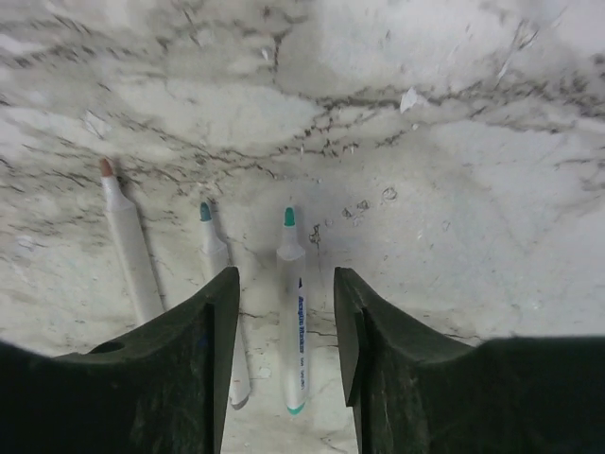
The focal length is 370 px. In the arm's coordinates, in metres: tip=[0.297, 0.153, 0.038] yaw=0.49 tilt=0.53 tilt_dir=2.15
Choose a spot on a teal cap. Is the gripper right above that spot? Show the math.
Teal cap: at (288, 218)
Where the gripper would land: (290, 256)
Error right in the image: about 0.000 m
Error up in the image: about 0.019 m
Image right, in the arm's axes = (cos(yaw), sin(yaw)) = (cos(0.49), sin(0.49)) = (0.882, 0.471)
Image up, in the arm's axes = (-sin(yaw), cos(yaw)) = (-0.471, 0.882)
Move = error right * image right + error up * image up = 0.000 * (0.882, 0.471) + 0.019 * (-0.471, 0.882) = (-0.009, 0.017) m
New position = tip + move = (0.297, 0.153) + (-0.009, 0.017) = (0.288, 0.170) m
Distance to move = sqrt((-0.009)^2 + 0.017^2) = 0.019 m
Lined up (within 0.02 m)? 0.019 < 0.02, so yes
